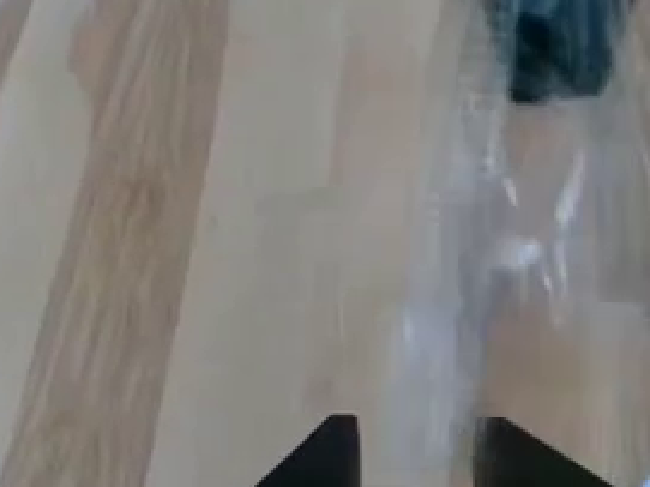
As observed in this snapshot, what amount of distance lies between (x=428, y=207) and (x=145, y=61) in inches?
5.11

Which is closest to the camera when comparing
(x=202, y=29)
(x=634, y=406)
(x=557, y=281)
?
(x=634, y=406)

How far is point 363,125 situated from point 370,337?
8.1cm

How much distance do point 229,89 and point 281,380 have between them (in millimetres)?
118

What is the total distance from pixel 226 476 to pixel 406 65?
0.520ft

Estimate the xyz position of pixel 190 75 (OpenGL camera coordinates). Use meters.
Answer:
(-0.050, 0.063, -0.302)

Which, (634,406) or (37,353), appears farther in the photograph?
(37,353)

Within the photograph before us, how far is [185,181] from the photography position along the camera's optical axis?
10.88 inches

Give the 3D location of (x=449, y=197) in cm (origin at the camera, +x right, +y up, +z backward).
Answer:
(4.1, 1.4, -25.6)

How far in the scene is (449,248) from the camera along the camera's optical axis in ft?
0.808

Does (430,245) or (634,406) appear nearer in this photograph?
(634,406)

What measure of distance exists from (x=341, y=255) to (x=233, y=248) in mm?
36

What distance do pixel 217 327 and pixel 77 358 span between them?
46mm

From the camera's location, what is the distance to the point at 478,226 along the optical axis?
248 mm

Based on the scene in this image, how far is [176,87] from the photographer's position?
0.984 feet

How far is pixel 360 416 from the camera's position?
22.3cm

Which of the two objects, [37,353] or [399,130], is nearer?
[37,353]

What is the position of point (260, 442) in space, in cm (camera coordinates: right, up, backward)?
(-1.9, -5.8, -22.3)

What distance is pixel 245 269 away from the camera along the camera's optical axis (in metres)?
0.254

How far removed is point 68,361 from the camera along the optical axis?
24.7cm

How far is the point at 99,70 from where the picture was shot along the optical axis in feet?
1.018

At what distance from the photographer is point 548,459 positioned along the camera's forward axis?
8.7cm

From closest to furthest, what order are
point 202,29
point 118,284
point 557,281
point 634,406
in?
1. point 634,406
2. point 557,281
3. point 118,284
4. point 202,29
